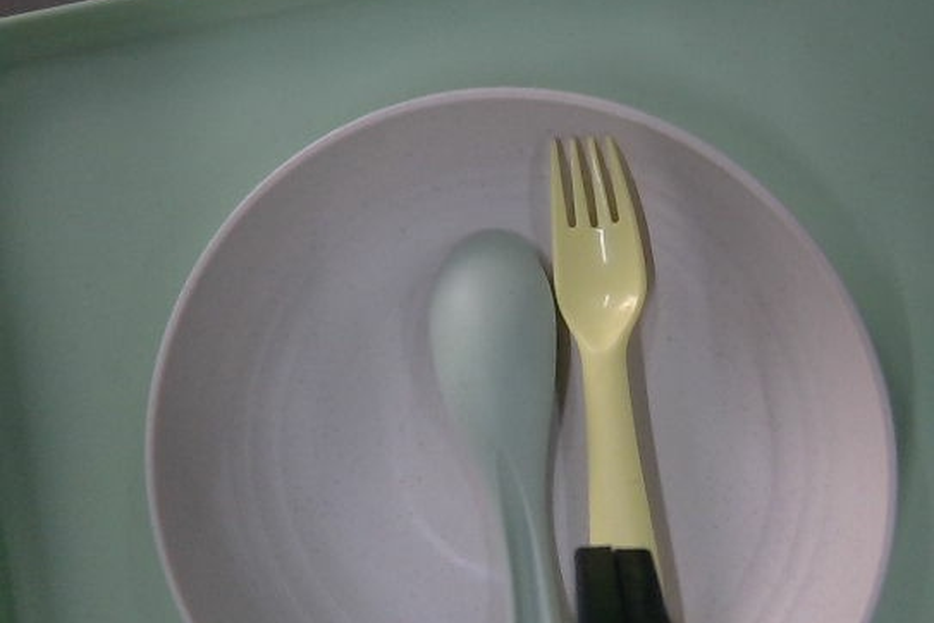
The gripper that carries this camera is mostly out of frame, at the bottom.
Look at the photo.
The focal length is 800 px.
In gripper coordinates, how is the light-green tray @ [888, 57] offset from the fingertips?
Right 7.8 cm; up 12.0 cm; forward 7.0 cm
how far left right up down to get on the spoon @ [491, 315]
Left 3.0 cm; up 5.0 cm
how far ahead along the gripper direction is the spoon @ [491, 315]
6.2 cm
